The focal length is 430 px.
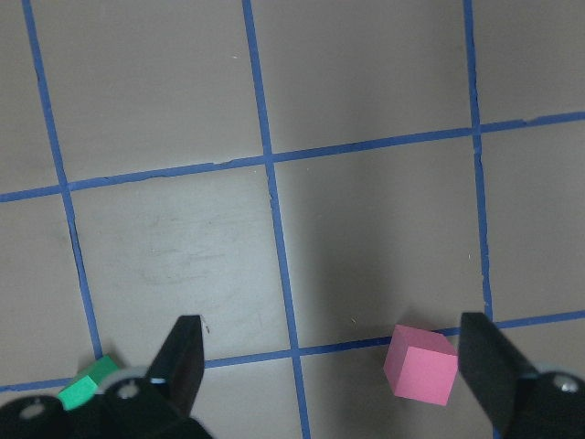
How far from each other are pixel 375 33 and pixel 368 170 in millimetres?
150

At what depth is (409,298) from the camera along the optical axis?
51.5cm

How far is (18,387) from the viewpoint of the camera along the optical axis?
0.526 m

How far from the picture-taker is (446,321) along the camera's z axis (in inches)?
20.44

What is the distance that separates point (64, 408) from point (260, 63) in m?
0.433

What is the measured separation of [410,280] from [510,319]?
0.438 feet

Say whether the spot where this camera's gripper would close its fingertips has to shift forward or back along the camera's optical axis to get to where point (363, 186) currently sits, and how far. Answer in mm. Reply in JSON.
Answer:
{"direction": "forward", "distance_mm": 335}

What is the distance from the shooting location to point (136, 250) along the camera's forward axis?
1.650 ft

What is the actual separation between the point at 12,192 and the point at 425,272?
491mm

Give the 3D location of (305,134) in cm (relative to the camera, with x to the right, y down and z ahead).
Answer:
(0.7, -9.4, 48.5)

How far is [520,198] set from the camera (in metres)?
0.498

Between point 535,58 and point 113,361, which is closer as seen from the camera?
point 535,58

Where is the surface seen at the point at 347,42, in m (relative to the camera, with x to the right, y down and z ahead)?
(0.053, -0.194, 0.471)

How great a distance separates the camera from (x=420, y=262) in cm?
50.8

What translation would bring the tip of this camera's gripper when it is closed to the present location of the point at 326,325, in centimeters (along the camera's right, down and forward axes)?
(2.1, 9.1, 35.9)

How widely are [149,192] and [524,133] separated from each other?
0.435 metres

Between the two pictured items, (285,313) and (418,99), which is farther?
(285,313)

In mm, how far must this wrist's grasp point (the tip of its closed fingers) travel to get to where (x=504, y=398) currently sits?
64

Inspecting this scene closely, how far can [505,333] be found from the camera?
52.2 centimetres

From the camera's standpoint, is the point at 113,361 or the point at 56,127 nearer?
the point at 56,127

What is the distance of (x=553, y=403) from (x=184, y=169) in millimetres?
451

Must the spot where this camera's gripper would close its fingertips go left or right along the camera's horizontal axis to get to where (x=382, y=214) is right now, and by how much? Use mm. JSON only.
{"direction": "right", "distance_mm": 85}

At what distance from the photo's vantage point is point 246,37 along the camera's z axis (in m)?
0.470

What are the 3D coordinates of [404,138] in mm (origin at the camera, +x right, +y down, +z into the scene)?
(119, -90, 487)

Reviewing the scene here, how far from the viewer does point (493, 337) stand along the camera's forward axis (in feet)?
0.402
